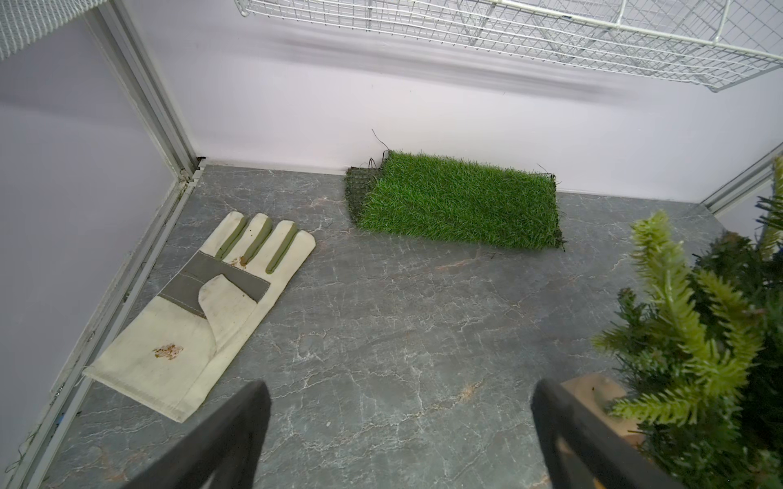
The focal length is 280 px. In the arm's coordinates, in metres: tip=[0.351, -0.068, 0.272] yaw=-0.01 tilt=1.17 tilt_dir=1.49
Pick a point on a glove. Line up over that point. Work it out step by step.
Glove: pixel (167, 359)
Where the gripper would land: (356, 455)
Error right in the picture ≈ -0.222 m
Error up in the picture ≈ 0.080 m
Picture right, in the arm's axes = (cos(yaw), sin(yaw)) = (cos(-0.01), sin(-0.01)) = (1.000, -0.010)
Picture up, in the arm's axes = (-sin(yaw), cos(yaw)) = (0.010, 1.000)
Move = error right · picture right + error up · picture up = -0.222 · (1.000, -0.010) + 0.080 · (0.010, 1.000) = (-0.221, 0.082) m
New position = tip + move = (0.351, -0.068) + (-0.221, 0.082) = (0.130, 0.014) m
Length of the move = √((-0.221)² + 0.082²) = 0.236 m
Already lined up (within 0.02 m)? 0.236 ≥ 0.02, so no
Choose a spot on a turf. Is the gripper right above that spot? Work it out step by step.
Turf: pixel (436, 197)
Where the gripper would land: (356, 455)
Error right in the picture ≈ 0.103 m
Error up in the picture ≈ 0.329 m
Picture right, in the arm's axes = (cos(yaw), sin(yaw)) = (cos(-0.01), sin(-0.01)) = (1.000, -0.010)
Picture up, in the arm's axes = (-sin(yaw), cos(yaw)) = (0.010, 1.000)
Move = error right · picture right + error up · picture up = 0.103 · (1.000, -0.010) + 0.329 · (0.010, 1.000) = (0.106, 0.328) m
New position = tip + move = (0.351, -0.068) + (0.106, 0.328) = (0.457, 0.260) m
Length of the move = √(0.106² + 0.328²) = 0.345 m
Lined up (within 0.02 m)? 0.345 ≥ 0.02, so no
